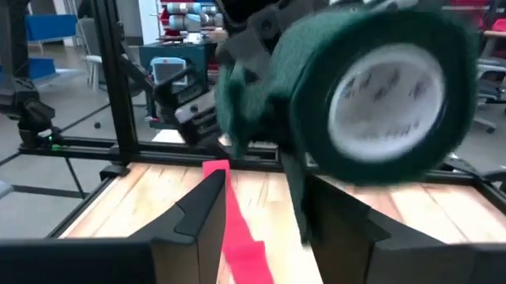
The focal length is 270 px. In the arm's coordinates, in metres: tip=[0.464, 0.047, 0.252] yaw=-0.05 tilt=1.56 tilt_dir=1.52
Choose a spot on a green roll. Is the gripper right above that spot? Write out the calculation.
Green roll: pixel (364, 93)
Spot straight below the gripper: below the image
Error right in the image ~ 0.022 m
Error up in the image ~ -0.025 m (measured parallel to the ground, though from here the point appears above the landing spot)
Image right, in the arm's axes = (cos(yaw), sin(yaw)) = (cos(-0.05), sin(-0.05)) = (0.999, -0.050)
Image up, in the arm's axes = (-sin(yaw), cos(yaw)) = (0.050, 0.999)
Move = error right * image right + error up * image up = 0.022 * (0.999, -0.050) + (-0.025) * (0.050, 0.999) = (0.021, -0.026) m
Goal = tip + move = (0.464, 0.047) + (0.021, -0.026) = (0.485, 0.021) m
Length of the move = sqrt(0.021**2 + (-0.026)**2) = 0.033 m
Lined up (within 0.02 m)? 0.033 >= 0.02, so no
